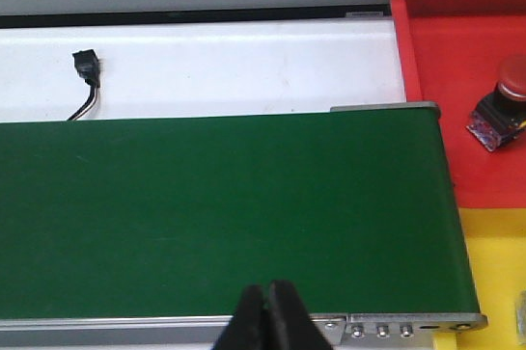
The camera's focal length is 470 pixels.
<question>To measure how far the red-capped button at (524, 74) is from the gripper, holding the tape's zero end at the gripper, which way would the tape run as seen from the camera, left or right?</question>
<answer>right</answer>
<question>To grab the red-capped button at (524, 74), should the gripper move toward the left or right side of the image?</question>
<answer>right</answer>
